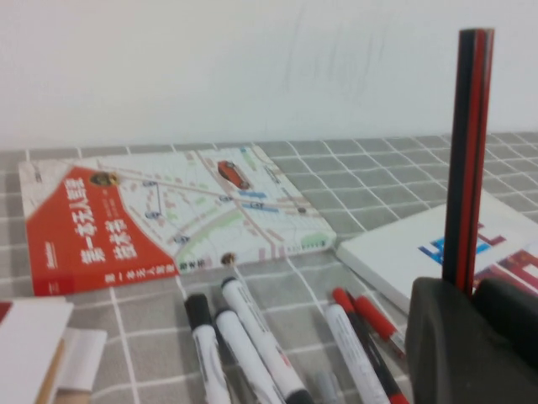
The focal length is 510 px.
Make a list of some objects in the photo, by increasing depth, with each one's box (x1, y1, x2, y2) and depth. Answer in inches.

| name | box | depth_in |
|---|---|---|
| white marker | [221, 277, 314, 404] | 11.8 |
| white cardboard box | [0, 300, 73, 404] | 11.8 |
| white marker | [325, 304, 390, 404] | 12.2 |
| red marker | [332, 288, 409, 404] | 12.4 |
| white marker | [215, 309, 284, 404] | 13.2 |
| white marker | [185, 294, 231, 404] | 13.6 |
| red marker | [353, 296, 405, 358] | 14.2 |
| red and white book | [19, 146, 335, 295] | 16.0 |
| white cardboard box | [337, 192, 538, 313] | 16.9 |

